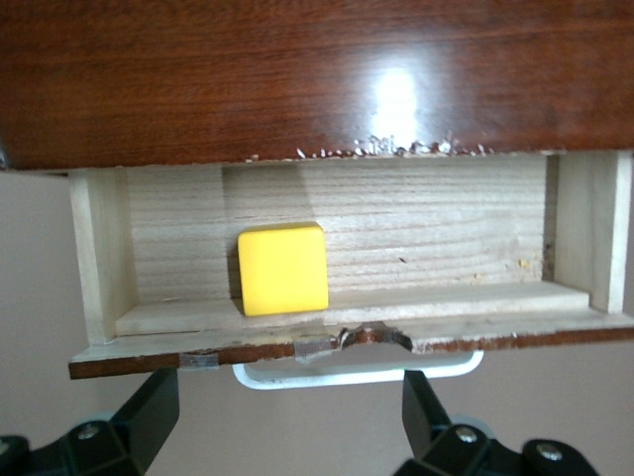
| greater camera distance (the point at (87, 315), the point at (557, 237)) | the point at (557, 237) |
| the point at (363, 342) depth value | 231 millimeters |
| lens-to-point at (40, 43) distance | 170 millimeters |
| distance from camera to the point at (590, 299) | 256 millimeters |
